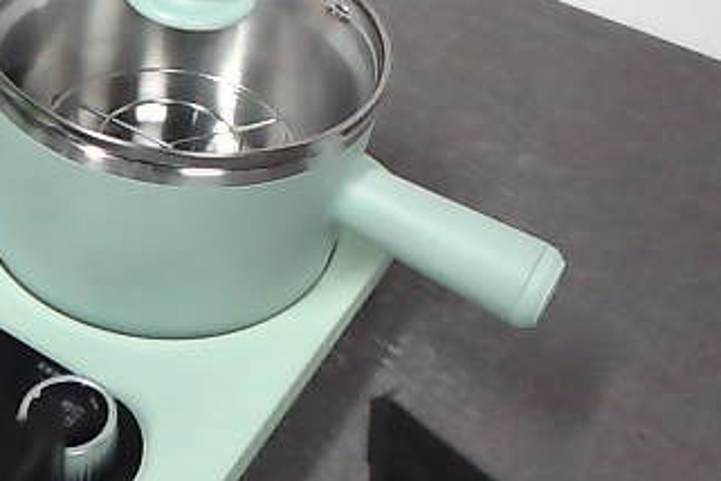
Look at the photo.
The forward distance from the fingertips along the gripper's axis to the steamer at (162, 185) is 208 mm.
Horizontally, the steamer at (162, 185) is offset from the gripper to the left.
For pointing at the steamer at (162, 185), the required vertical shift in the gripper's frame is down.
